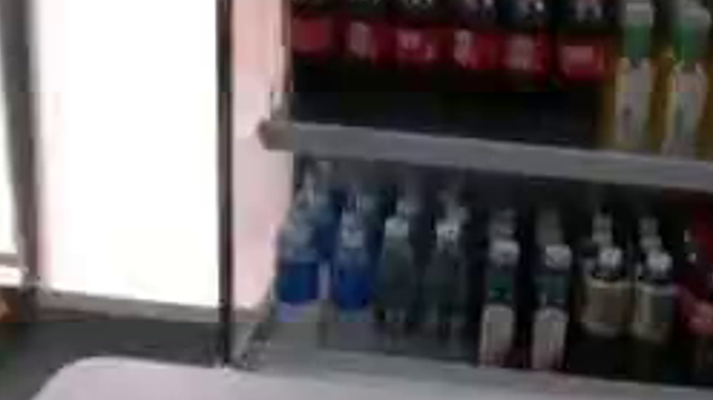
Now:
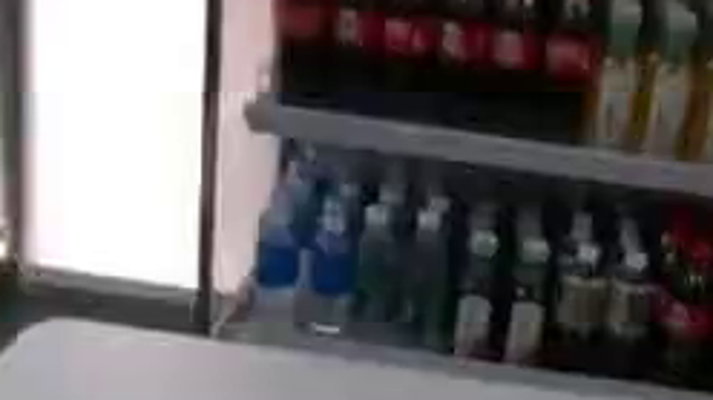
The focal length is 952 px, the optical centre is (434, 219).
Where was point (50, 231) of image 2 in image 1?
[65, 256]
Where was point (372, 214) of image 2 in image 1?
[391, 226]
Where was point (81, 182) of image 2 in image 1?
[95, 205]
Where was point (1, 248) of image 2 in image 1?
[17, 275]
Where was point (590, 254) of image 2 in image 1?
[612, 257]
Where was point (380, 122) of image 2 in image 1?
[396, 134]
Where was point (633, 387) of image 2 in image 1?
[662, 389]
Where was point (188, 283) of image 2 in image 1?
[208, 304]
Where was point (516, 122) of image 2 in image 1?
[532, 128]
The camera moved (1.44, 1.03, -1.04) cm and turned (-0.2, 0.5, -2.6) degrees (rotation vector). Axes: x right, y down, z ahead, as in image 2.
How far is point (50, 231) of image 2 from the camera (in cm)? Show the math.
Match in image 1: (65, 256)
Lens distortion: small
Without the rotation = (65, 256) rotated by (0.2, -0.5, 2.6) degrees = (54, 236)
Shift in y = 236 - 231 = 5 px, too small to triangulate
Depth by eye ≈ 211.1 cm
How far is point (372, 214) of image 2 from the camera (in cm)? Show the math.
Match in image 1: (391, 226)
Lens distortion: small
Without the rotation = (391, 226) rotated by (0.2, -0.5, 2.6) degrees = (382, 221)
Shift in x = 382 - 372 = 10 px
Pixels from centre = 382 - 434 = -52 px
Depth = (focal length · move right - pixels from centre · move ahead) / shift = (952 · 1.44 - (-52) · (-1.04)) / 10 = (1370.88 - 54.08) / 10 = 1316.8 / 10 = 131.7 cm
